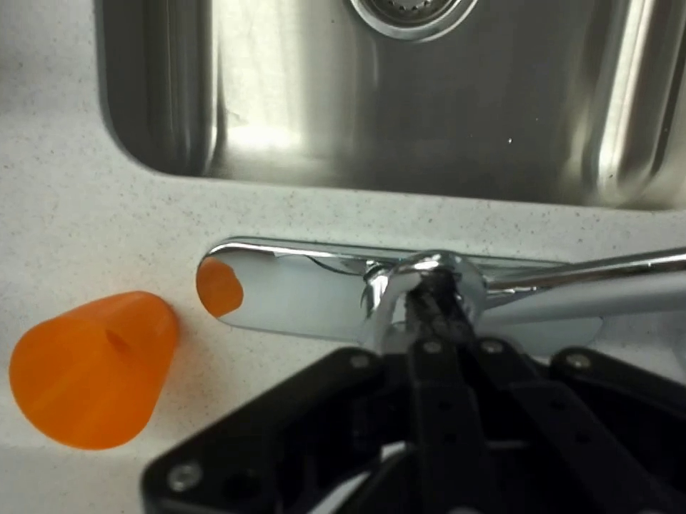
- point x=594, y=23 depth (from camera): 42.3 cm
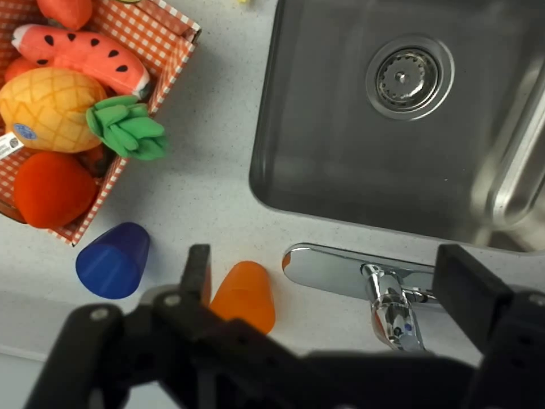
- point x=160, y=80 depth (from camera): 41.0 cm
